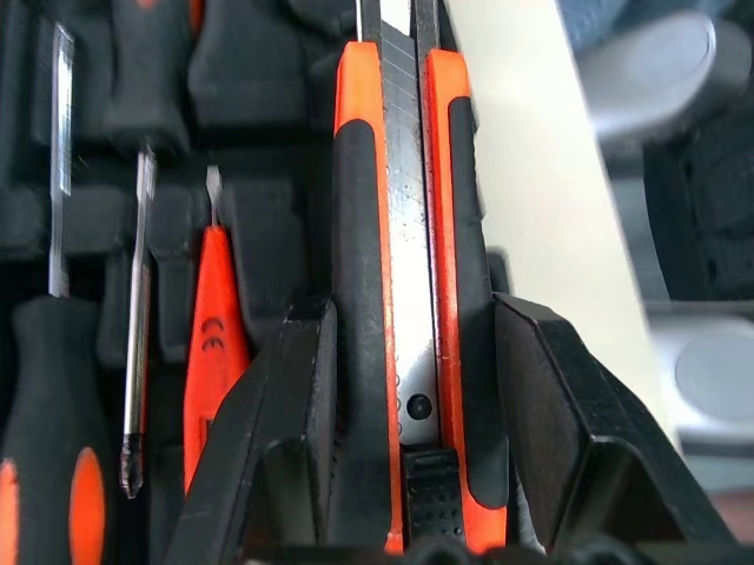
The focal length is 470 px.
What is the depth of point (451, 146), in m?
0.106
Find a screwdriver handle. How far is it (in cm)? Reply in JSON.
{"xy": [150, 28], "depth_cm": 14.0}
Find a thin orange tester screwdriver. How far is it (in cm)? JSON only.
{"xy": [218, 356], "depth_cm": 11.5}
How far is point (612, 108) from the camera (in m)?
0.352
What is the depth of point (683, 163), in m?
0.349
